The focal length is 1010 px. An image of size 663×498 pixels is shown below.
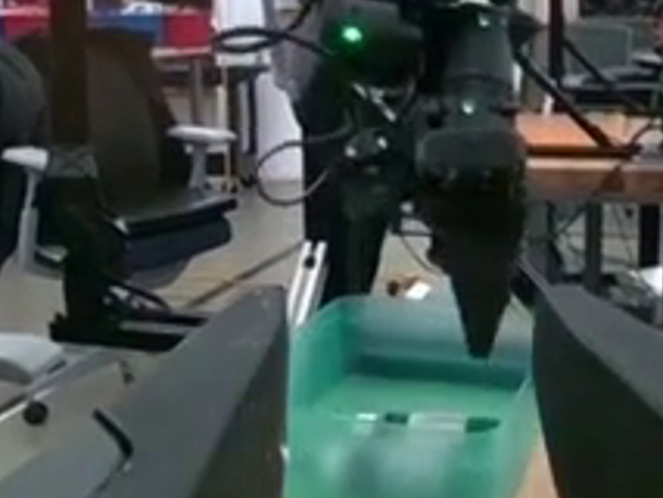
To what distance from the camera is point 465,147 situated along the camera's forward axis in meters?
0.54

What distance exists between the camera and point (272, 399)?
0.09 meters

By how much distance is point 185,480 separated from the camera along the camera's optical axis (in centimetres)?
6.5

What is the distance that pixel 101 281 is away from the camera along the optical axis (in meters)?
0.94

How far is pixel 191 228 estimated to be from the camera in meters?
3.05

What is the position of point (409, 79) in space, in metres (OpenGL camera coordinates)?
(0.048, 0.105, -0.616)

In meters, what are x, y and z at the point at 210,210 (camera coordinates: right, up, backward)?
(-0.372, 0.124, -3.092)

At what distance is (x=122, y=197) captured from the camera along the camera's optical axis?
9.982 ft

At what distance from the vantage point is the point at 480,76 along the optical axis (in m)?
0.59

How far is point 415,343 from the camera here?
817mm

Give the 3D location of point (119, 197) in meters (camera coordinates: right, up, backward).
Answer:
(-0.638, 0.159, -3.042)

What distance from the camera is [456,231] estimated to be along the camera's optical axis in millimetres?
567
